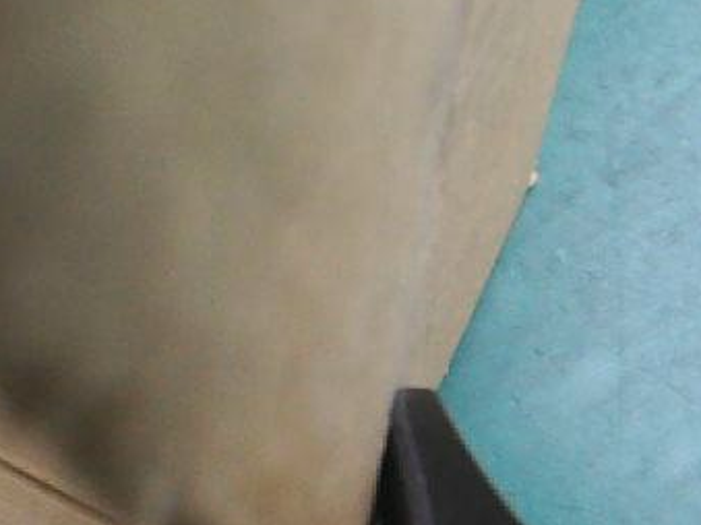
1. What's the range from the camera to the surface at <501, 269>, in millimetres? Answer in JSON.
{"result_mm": 201}
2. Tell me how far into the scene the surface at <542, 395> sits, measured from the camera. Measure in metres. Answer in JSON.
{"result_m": 0.196}
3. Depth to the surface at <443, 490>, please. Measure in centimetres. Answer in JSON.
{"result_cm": 9.6}
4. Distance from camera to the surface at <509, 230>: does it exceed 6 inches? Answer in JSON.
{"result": true}
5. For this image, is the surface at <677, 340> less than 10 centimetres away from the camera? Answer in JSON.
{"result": false}
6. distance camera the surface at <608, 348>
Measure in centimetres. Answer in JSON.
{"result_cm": 19.6}
